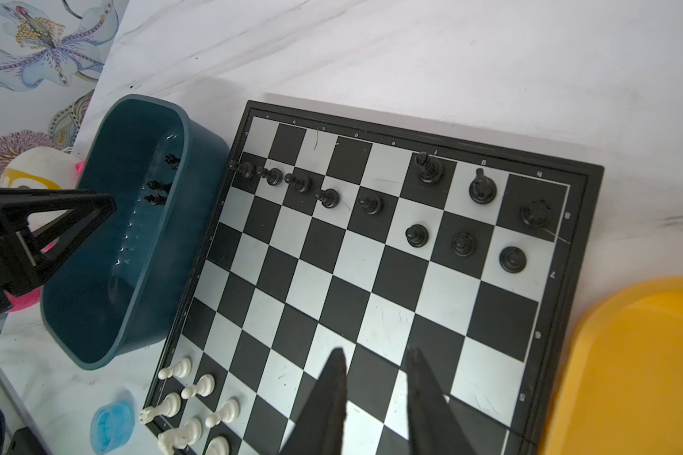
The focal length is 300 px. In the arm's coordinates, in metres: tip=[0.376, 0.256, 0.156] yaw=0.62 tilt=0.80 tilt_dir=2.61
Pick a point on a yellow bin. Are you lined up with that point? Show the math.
Yellow bin: pixel (675, 347)
Where the gripper would land if it went straight down: (437, 315)
Offset right in the picture ≈ 0.130 m
Offset up in the picture ≈ -0.011 m
Picture right, in the arm's axes = (cos(yaw), sin(yaw)) = (cos(0.62), sin(0.62)) = (0.814, 0.581)
Picture up, in the arm's axes = (-sin(yaw), cos(yaw)) = (-0.581, 0.814)
Move = offset right * picture right + offset up * picture up = 0.130 * (0.814, 0.581) + (-0.011) * (-0.581, 0.814) = (0.112, 0.067) m
Target = tip + move = (0.376, 0.256) + (0.112, 0.067) = (0.488, 0.323) m
Distance to move = sqrt(0.112^2 + 0.067^2) = 0.131 m
Lined up (within 0.02 m)? 0.131 >= 0.02, so no
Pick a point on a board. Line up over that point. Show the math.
Board: pixel (573, 227)
Where the gripper would land if it went straight down: (437, 315)
Offset right in the picture ≈ 0.087 m
Offset up in the picture ≈ 0.052 m
Picture right, in the arm's axes = (cos(yaw), sin(yaw)) = (cos(0.62), sin(0.62)) = (0.814, 0.581)
Picture up, in the arm's axes = (-sin(yaw), cos(yaw)) = (-0.581, 0.814)
Move = offset right * picture right + offset up * picture up = 0.087 * (0.814, 0.581) + 0.052 * (-0.581, 0.814) = (0.041, 0.093) m
Target = tip + move = (0.376, 0.256) + (0.041, 0.093) = (0.417, 0.349) m
Distance to move = sqrt(0.041^2 + 0.093^2) = 0.102 m
Lined up before the move (within 0.02 m)? 0.102 >= 0.02, so no
